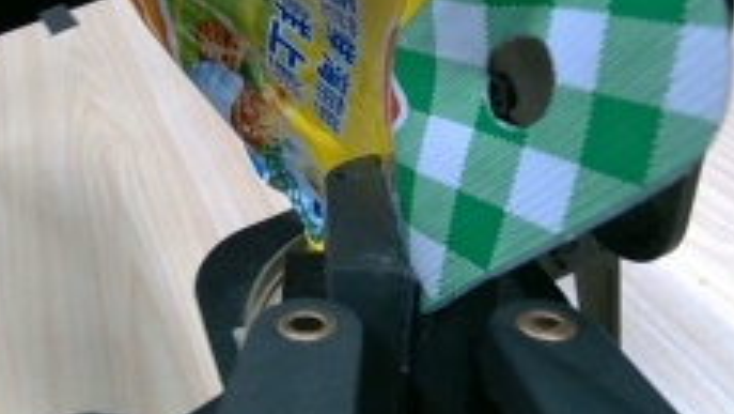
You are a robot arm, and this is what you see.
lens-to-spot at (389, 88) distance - 3.5 inches
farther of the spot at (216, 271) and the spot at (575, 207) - The spot at (216, 271)
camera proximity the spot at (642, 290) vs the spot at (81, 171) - The spot at (642, 290)
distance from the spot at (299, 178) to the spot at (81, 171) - 9.2 inches
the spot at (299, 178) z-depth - 6.3 inches
